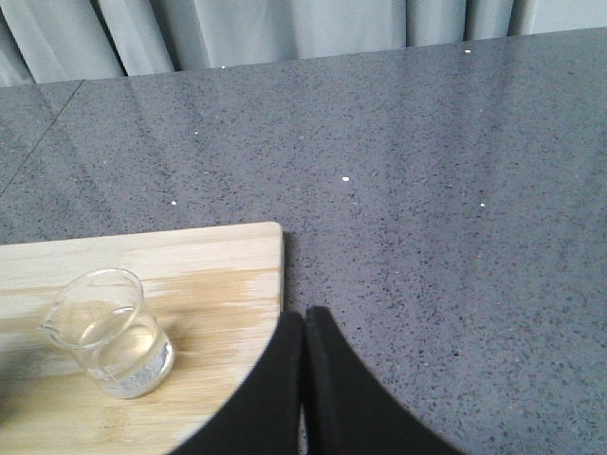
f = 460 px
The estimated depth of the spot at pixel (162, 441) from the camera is 24.3 cm.
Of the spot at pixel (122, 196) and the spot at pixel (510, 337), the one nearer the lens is the spot at pixel (510, 337).
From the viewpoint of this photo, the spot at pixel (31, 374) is 28.0 cm away.
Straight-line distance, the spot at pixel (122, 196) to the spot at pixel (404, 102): 30.0 cm.
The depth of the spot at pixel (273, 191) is 41.3 cm.
